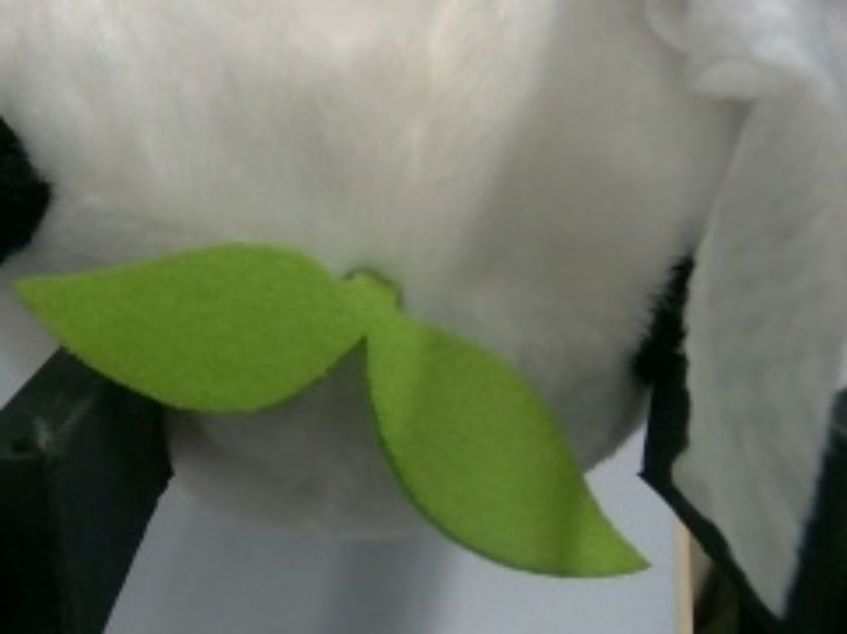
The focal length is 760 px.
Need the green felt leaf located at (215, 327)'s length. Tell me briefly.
It's 2.6cm long.
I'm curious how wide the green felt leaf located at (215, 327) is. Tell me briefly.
Best guess: 1.5cm.
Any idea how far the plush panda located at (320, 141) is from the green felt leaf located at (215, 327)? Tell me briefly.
They're about 2.6cm apart.
